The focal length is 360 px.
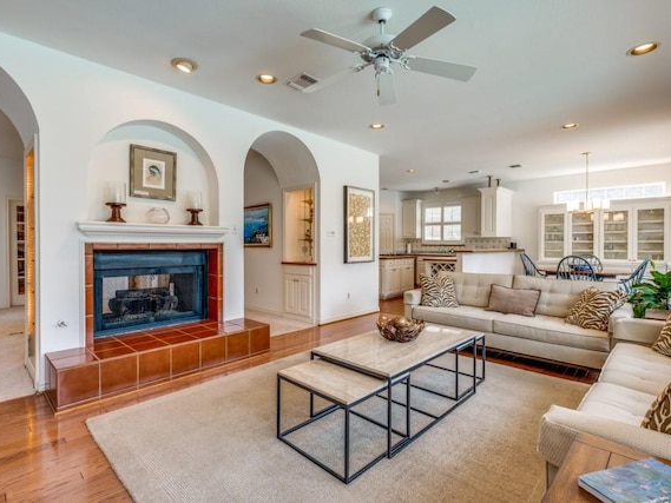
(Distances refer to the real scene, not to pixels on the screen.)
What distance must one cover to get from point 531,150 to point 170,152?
5252mm

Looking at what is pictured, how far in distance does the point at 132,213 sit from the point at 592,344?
4.30m

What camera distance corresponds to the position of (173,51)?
9.05 ft

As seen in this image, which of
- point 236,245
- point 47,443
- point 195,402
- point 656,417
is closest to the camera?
point 656,417

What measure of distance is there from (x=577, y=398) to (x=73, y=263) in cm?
409

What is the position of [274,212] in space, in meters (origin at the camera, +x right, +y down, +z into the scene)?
(-0.99, -0.63, 5.77)

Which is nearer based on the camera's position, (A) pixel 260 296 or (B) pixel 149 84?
(B) pixel 149 84

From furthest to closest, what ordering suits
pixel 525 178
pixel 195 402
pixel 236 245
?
pixel 525 178
pixel 236 245
pixel 195 402

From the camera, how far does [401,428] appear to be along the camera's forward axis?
2319mm

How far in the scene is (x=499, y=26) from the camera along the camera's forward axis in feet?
8.13

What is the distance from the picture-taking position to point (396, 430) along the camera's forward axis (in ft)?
7.44

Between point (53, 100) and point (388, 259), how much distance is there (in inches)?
239

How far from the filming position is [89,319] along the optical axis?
2.97 m

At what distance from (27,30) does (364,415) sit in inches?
141

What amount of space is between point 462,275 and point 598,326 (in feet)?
5.14

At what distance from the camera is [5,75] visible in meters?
2.56

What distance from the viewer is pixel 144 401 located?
8.71ft

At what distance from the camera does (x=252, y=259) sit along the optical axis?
613 centimetres

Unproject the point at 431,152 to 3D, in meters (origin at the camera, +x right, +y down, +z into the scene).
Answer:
(1.54, -1.61, 5.89)

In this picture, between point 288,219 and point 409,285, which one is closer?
point 288,219

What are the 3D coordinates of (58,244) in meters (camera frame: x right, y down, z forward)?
(-2.20, -0.06, 2.78)

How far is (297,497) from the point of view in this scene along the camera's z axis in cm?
167

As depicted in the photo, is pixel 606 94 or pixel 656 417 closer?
pixel 656 417
